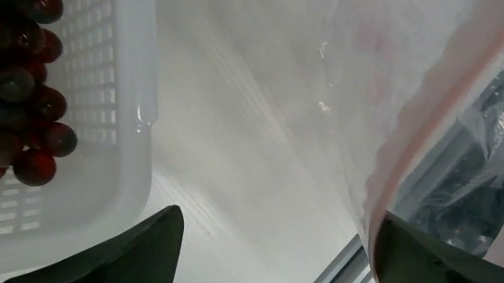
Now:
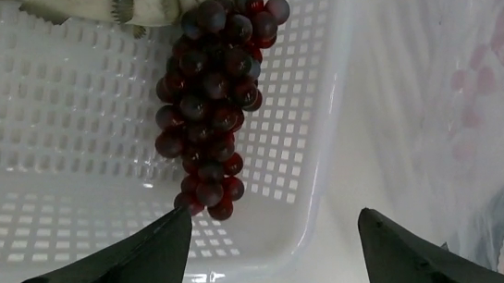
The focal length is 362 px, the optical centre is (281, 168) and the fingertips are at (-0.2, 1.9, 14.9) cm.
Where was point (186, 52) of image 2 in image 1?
out of view
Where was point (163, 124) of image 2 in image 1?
out of view
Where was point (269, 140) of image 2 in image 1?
[86, 61]
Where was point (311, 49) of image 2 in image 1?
out of view
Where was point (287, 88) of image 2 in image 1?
out of view
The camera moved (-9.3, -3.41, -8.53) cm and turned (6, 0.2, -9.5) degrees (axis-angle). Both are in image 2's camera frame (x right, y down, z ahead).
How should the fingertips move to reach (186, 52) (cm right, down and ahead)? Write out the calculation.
Match in image 1: out of view, so can't triangulate
Depth by eye ~ 24.9 cm
Right of the camera = (x - centre x) * depth / focal length = (186 - 281) * 24.9 / 362 = -6.5 cm
Down from the camera = (y - centre y) * depth / focal length = (52 - 168) * 24.9 / 362 = -8.0 cm
Offset = (right, down, depth) - fingertips = (-6.5, -8.0, 24.9) - (-0.2, 1.9, 14.9) = (-6.3, -9.9, 10.0) cm
Would closing now pinch that exact spot? no
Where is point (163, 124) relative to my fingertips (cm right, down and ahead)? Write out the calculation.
Match in image 1: out of view, so can't triangulate
Depth by eye ~ 26.2 cm
Right of the camera = (x - centre x) * depth / focal length = (163 - 281) * 26.2 / 362 = -8.5 cm
Down from the camera = (y - centre y) * depth / focal length = (124 - 168) * 26.2 / 362 = -3.2 cm
Offset = (right, down, depth) - fingertips = (-8.5, -3.2, 26.2) - (-0.2, 1.9, 14.9) = (-8.3, -5.1, 11.3) cm
Would closing now pinch that exact spot? no
